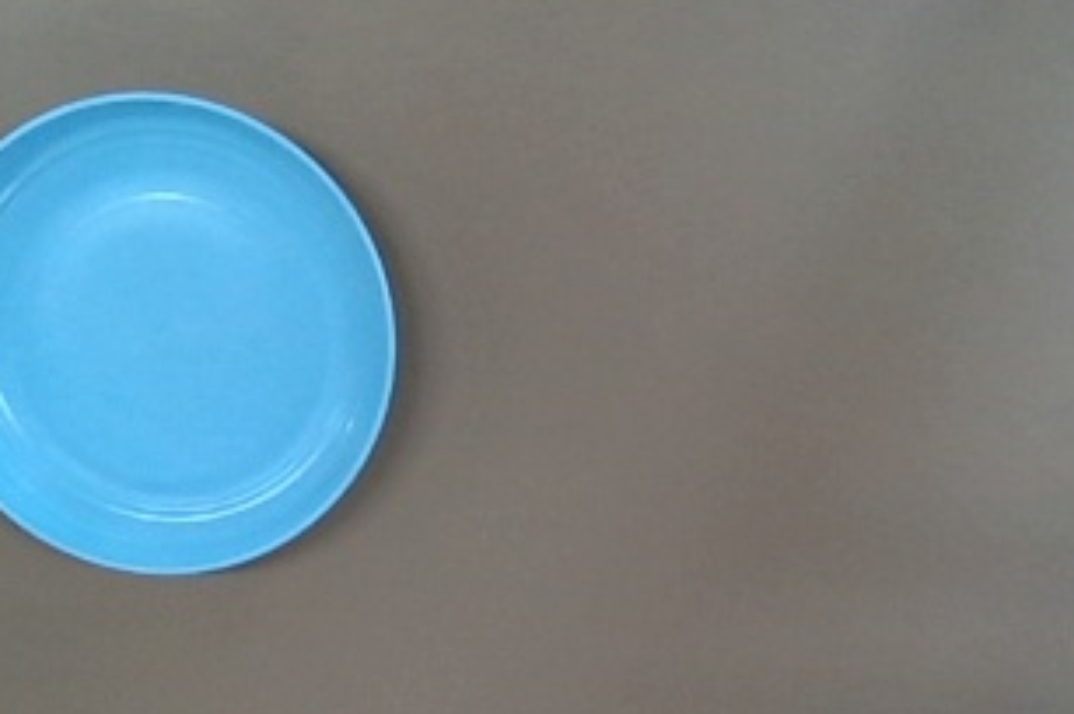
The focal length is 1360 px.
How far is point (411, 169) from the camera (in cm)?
56.6
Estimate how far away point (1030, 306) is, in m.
0.572
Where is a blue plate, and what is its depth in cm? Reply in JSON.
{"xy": [155, 295], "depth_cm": 57.4}
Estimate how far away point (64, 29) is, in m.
0.556
